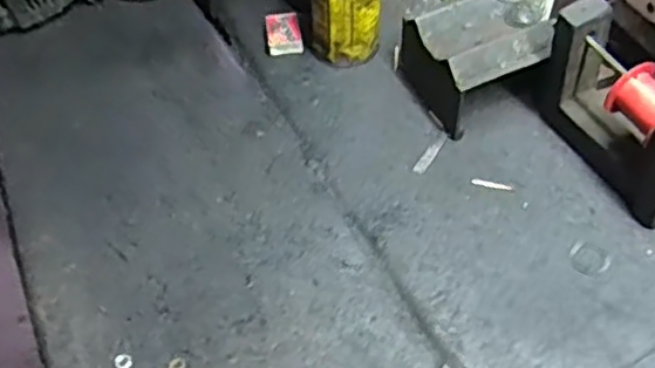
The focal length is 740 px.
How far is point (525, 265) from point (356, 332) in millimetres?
163

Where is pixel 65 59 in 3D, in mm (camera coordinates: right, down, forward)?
(-301, -143, 845)

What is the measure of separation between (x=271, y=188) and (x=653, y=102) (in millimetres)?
349

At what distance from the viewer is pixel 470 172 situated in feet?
2.358

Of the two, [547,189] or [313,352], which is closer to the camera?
[313,352]

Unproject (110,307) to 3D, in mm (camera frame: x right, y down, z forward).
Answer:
(-189, 108, 647)

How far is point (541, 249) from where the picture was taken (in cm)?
66.6

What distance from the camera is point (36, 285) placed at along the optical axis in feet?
2.157

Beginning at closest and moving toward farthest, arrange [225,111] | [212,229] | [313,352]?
[313,352] < [212,229] < [225,111]

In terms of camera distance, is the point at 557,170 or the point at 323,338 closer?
the point at 323,338

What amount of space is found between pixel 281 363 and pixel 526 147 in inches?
13.01

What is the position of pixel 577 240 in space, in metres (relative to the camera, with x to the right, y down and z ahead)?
(0.227, 0.052, 0.670)

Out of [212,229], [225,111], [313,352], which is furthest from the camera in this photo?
[225,111]

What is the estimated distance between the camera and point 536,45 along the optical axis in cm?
70.8

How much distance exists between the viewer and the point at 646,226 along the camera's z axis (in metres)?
0.672

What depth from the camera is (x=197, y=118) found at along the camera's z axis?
2.561 feet

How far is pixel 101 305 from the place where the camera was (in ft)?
2.131

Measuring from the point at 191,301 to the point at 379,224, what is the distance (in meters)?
0.183

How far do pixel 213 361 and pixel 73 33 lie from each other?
1.555ft

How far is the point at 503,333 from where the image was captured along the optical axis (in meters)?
0.612

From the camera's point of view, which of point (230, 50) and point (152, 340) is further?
point (230, 50)

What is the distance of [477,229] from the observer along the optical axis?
68.0 centimetres

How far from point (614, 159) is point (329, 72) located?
31.4 centimetres
